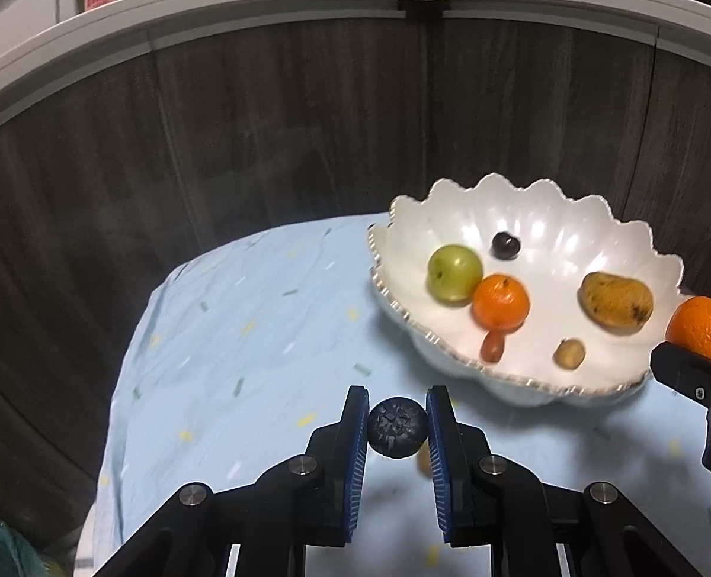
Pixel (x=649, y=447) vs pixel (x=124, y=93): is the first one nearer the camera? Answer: yep
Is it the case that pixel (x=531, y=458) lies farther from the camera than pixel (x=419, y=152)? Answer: nope
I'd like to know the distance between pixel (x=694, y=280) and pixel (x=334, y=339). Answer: 488 millimetres
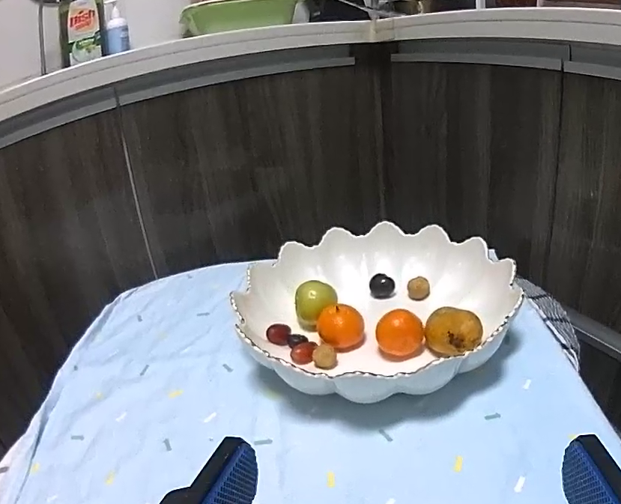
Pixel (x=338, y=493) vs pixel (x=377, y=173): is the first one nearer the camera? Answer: yep
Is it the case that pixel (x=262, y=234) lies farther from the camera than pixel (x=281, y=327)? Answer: yep
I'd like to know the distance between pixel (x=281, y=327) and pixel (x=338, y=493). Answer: 197 millimetres
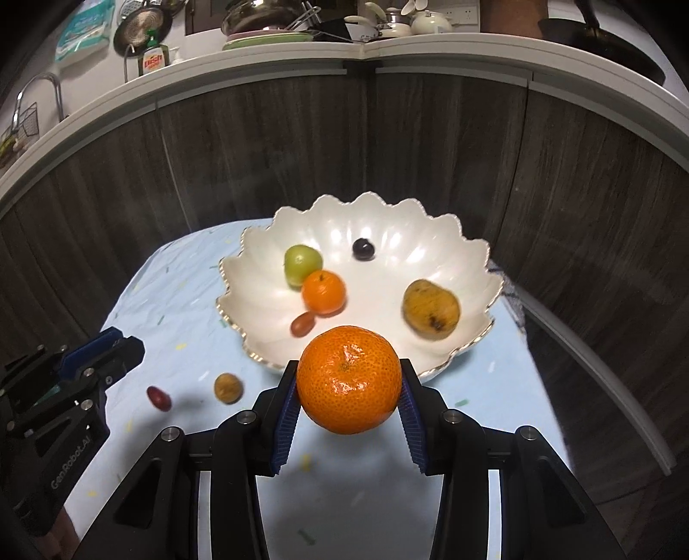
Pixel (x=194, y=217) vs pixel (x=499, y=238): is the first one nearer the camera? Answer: nope
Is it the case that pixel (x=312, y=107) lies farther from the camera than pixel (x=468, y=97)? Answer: yep
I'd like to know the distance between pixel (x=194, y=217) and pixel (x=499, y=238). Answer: 581 millimetres
